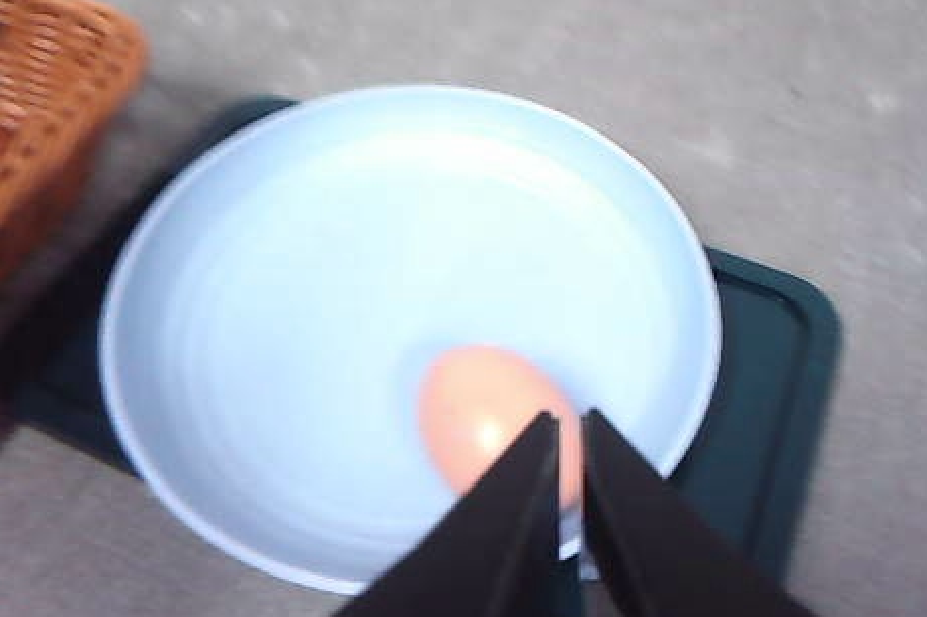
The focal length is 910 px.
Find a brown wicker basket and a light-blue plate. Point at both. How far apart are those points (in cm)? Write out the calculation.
Brown wicker basket: at (15, 104), depth ≈ 37.6 cm
Light-blue plate: at (367, 231), depth ≈ 35.2 cm
Difference in the image plane ≈ 15.7 cm
Depth difference = 37.6 - 35.2 = 2.4 cm
Straight-line distance = √(difference in the image plane² + depth difference²) = √(15.7² + 2.4²) = 15.9 cm
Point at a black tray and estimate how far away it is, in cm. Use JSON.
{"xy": [743, 472], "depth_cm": 30.7}
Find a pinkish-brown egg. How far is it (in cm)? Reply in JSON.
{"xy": [482, 391], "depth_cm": 27.2}
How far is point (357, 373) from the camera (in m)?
0.32
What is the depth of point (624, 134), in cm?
41.4
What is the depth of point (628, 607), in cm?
7.9
